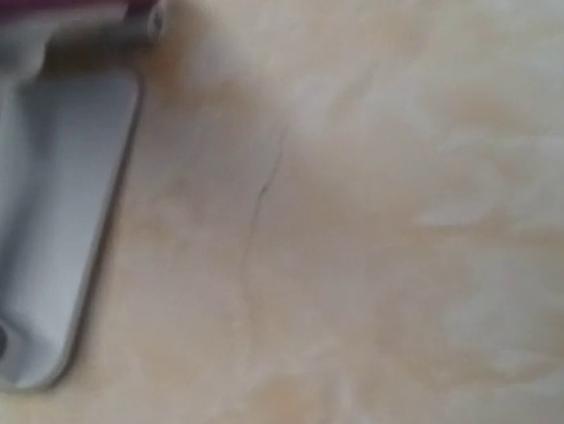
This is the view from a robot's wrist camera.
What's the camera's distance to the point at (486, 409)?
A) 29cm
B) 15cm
B
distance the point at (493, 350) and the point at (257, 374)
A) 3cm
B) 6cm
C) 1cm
B
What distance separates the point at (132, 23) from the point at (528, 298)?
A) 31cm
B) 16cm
B
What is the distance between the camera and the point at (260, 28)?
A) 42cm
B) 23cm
B
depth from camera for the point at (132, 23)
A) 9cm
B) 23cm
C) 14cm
B
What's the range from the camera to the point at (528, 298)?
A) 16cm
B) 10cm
A
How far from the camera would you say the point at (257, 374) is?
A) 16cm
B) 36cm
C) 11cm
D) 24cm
A
